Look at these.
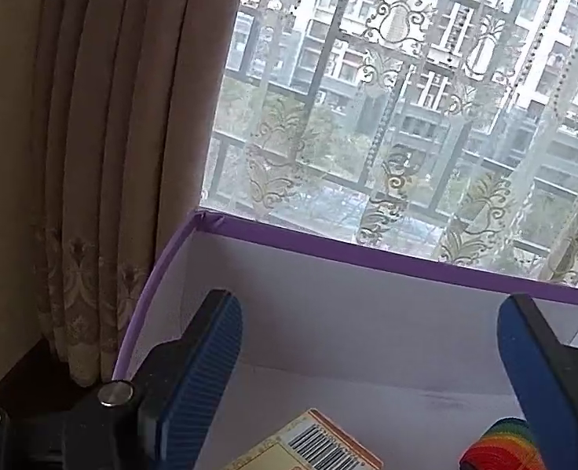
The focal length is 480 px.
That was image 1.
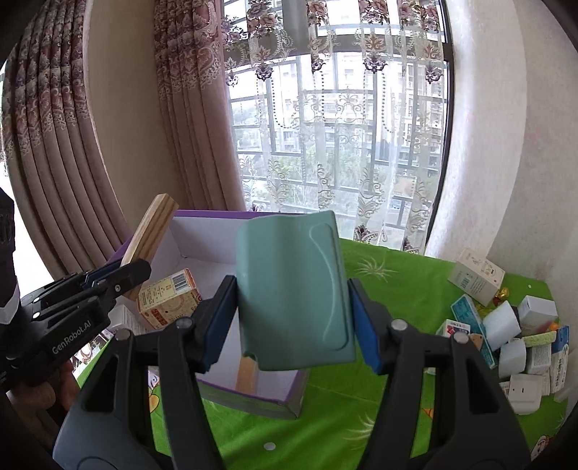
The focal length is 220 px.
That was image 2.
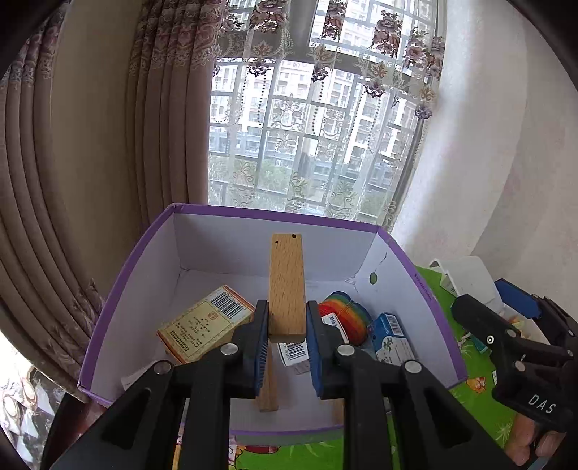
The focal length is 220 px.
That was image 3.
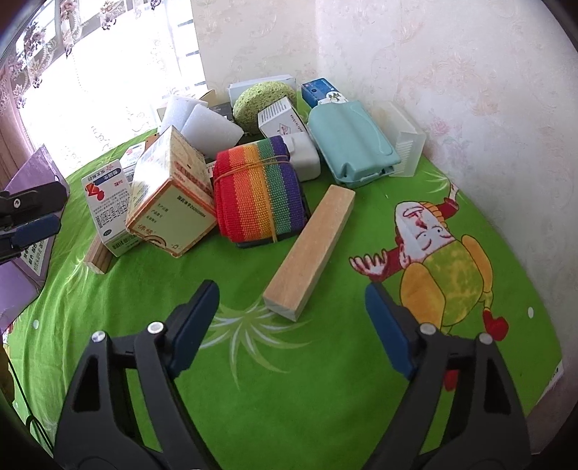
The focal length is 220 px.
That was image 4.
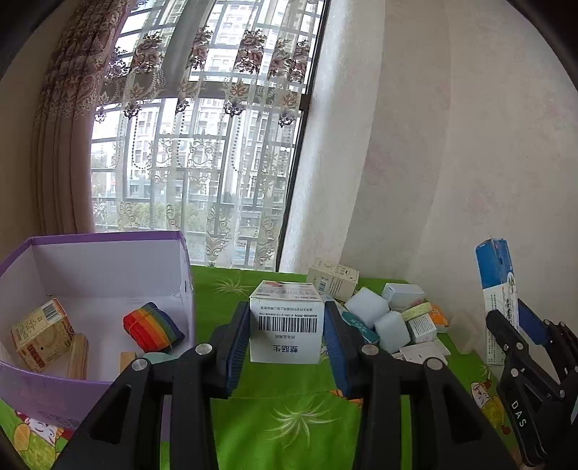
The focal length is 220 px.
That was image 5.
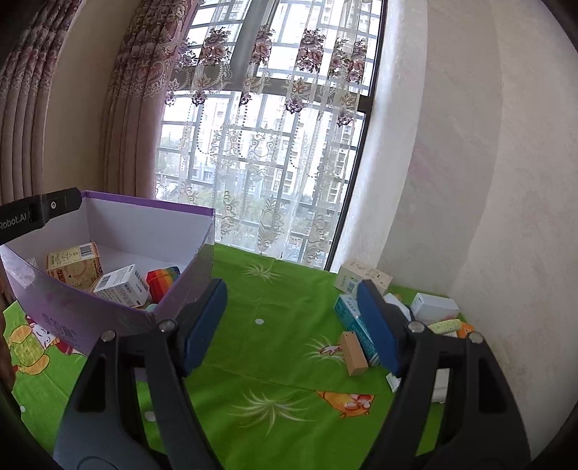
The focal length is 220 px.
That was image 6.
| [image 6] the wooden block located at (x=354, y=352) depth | 0.24 meters. |
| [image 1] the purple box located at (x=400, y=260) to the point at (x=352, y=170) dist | 0.53 meters. |
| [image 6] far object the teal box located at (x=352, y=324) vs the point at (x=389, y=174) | The point at (x=389, y=174). |
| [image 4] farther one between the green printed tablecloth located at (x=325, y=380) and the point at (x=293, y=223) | The point at (x=293, y=223). |
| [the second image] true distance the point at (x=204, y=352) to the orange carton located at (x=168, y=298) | 0.25 meters. |
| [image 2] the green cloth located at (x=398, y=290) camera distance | 0.32 meters. |
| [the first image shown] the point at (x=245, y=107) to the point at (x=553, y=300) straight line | 0.63 meters. |
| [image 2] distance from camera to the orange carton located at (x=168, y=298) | 0.27 meters. |
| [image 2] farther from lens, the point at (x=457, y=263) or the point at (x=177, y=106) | The point at (x=177, y=106). |
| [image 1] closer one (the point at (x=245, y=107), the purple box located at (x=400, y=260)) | The purple box located at (x=400, y=260). |
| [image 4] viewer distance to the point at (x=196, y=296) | 0.09 meters. |
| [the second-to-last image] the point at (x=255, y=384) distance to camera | 0.22 meters. |
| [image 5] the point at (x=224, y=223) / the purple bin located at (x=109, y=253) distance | 0.54 meters. |
